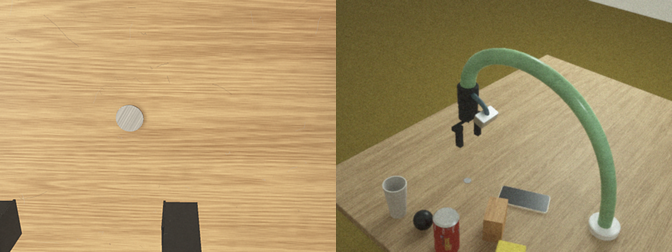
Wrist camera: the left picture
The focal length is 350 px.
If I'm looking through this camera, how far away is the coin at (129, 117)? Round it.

32 cm

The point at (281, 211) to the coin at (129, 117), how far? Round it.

18 cm

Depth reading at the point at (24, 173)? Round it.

34 cm

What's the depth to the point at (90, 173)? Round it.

34 cm

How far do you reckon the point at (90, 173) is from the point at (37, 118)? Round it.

7 cm

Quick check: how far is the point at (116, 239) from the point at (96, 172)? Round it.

8 cm

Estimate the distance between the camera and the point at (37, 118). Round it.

32 cm

